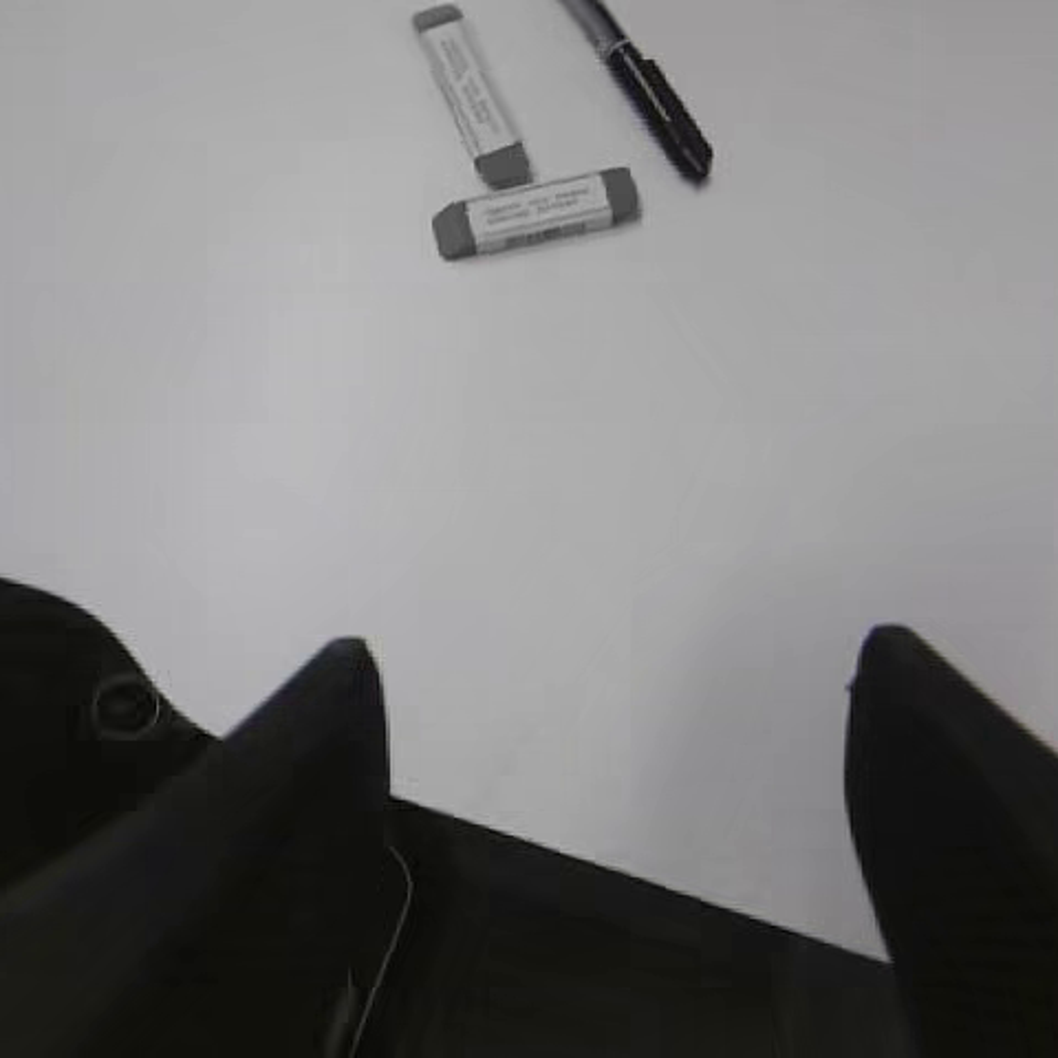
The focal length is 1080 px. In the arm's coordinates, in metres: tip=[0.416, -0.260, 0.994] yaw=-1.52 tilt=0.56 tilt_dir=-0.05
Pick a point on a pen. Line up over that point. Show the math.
Pen: pixel (671, 126)
Spot straight below the gripper: (566, 664)
Gap right in the image: about 0.033 m
Gap up in the image: about 0.171 m
Image right, in the arm's axes = (cos(yaw), sin(yaw)) = (cos(-1.52), sin(-1.52)) = (0.051, -0.999)
Image up, in the arm's axes = (-sin(yaw), cos(yaw)) = (0.999, 0.051)
Move = gap right * image right + gap up * image up = 0.033 * (0.051, -0.999) + 0.171 * (0.999, 0.051) = (0.173, -0.024) m
Goal = tip + move = (0.416, -0.260) + (0.173, -0.024) = (0.589, -0.284) m
Length of the move = sqrt(0.173^2 + (-0.024)^2) = 0.175 m
Lined up to begin with (within 0.02 m)? 0.175 >= 0.02, so no
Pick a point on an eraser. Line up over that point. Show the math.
Eraser: pixel (501, 221)
Spot straight below the gripper: (566, 664)
Gap right in the image: about -0.021 m
Gap up in the image: about 0.136 m
Image right, in the arm's axes = (cos(yaw), sin(yaw)) = (cos(-1.52), sin(-1.52)) = (0.051, -0.999)
Image up, in the arm's axes = (-sin(yaw), cos(yaw)) = (0.999, 0.051)
Move = gap right * image right + gap up * image up = -0.021 * (0.051, -0.999) + 0.136 * (0.999, 0.051) = (0.135, 0.028) m
Goal = tip + move = (0.416, -0.260) + (0.135, 0.028) = (0.551, -0.232) m
Length of the move = sqrt(0.135^2 + 0.028^2) = 0.138 m
Lined up to begin with (within 0.02 m)? 0.138 >= 0.02, so no
